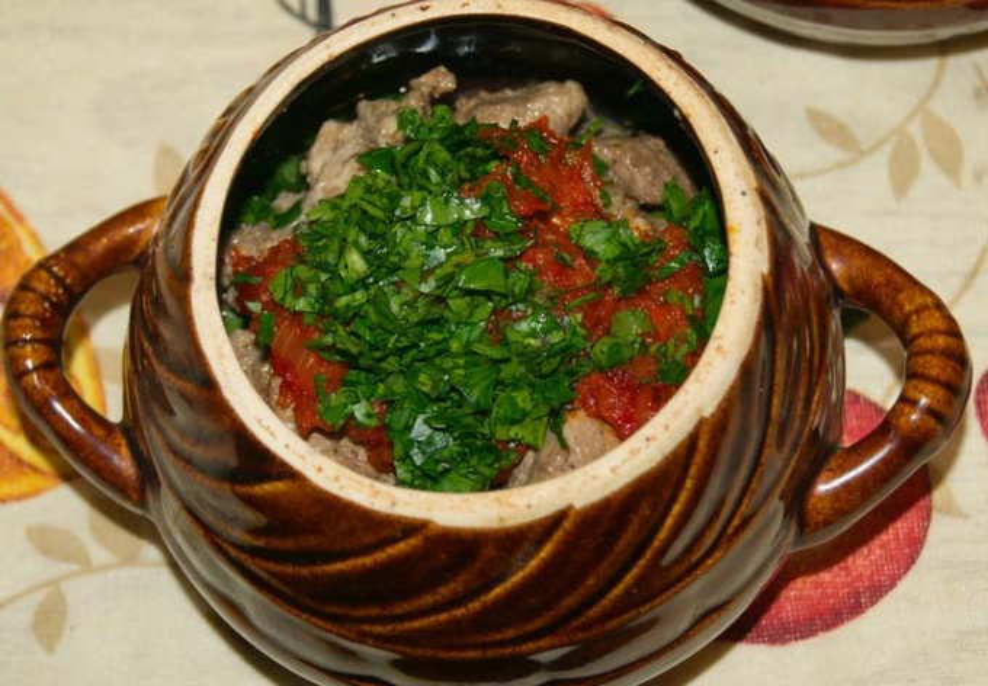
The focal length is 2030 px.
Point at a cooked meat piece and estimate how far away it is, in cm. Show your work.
Location: (366, 134)
Endpoints: (304, 204), (448, 70)
Size in the image = sqrt((448 - 304)**2 + (204 - 70)**2) = 197 px
True size ~ 3.9 cm
Depth = focal length * true size / size in the image = 2030 * 3.9 / 197 = 40.2 cm
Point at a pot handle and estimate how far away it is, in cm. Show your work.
Location: (916, 396)
Endpoints: (852, 523), (904, 271)
Size in the image = sqrt((904 - 852)**2 + (523 - 271)**2) = 257 px
True size ~ 4.7 cm
Depth = focal length * true size / size in the image = 2030 * 4.7 / 257 = 37.1 cm
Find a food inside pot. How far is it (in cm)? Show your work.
Location: (474, 285)
Endpoints: (225, 311), (722, 255)
Size in the image = sqrt((722 - 225)**2 + (311 - 255)**2) = 500 px
True size ~ 9.3 cm
Depth = focal length * true size / size in the image = 2030 * 9.3 / 500 = 37.8 cm
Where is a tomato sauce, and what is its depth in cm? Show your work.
Location: (558, 268)
Endpoints: (253, 329), (693, 263)
Size in the image = sqrt((693 - 253)**2 + (329 - 263)**2) = 445 px
True size ~ 8.3 cm
Depth = focal length * true size / size in the image = 2030 * 8.3 / 445 = 37.9 cm
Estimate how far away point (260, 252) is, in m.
0.398
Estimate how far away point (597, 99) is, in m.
0.414
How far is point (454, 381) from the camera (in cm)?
36.7
